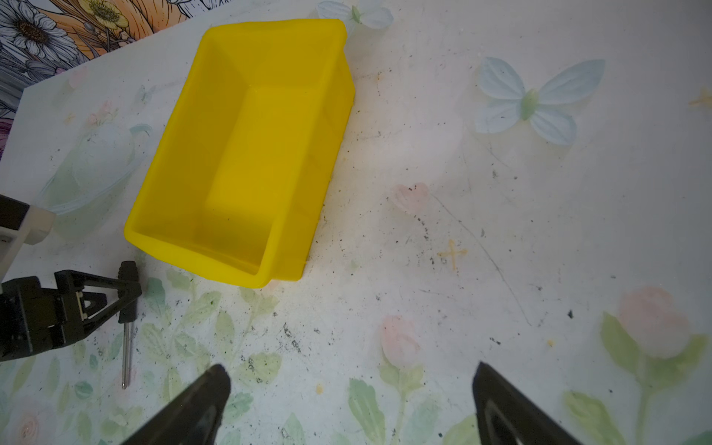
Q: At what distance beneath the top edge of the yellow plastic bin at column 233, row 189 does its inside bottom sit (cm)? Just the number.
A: 7.3
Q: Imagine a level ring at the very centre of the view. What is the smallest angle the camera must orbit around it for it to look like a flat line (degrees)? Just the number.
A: 68
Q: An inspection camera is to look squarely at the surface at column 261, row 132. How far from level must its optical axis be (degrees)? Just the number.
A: 89
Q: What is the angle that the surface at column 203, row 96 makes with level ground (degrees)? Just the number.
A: 88
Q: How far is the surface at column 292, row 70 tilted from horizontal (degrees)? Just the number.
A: 87
